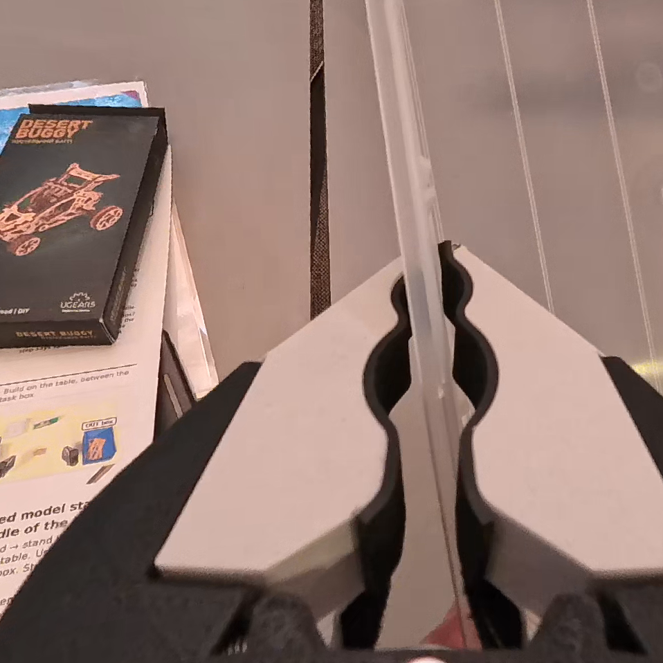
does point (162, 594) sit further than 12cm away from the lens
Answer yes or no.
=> No
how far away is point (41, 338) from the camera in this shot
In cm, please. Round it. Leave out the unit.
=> 34
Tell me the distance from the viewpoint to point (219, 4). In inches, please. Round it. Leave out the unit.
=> 21
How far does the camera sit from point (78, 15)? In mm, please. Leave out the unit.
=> 523
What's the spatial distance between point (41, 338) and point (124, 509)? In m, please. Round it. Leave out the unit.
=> 0.30
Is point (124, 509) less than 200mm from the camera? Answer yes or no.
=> Yes
